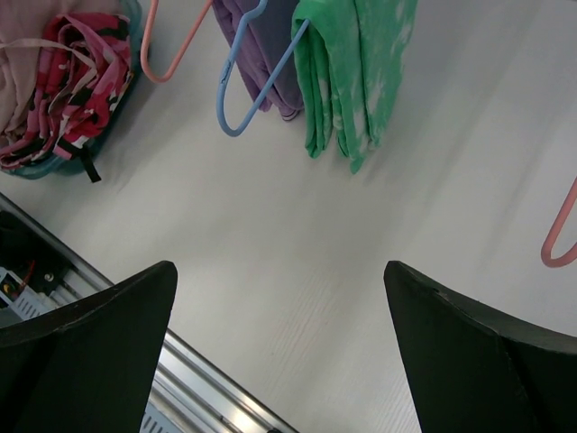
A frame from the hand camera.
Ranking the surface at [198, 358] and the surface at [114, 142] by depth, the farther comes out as the surface at [114, 142].
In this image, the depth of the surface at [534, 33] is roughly 50.3 cm.
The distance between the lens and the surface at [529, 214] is 44.1 cm.
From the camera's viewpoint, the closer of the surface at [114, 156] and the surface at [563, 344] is the surface at [563, 344].
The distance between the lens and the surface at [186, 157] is 58.7 cm.
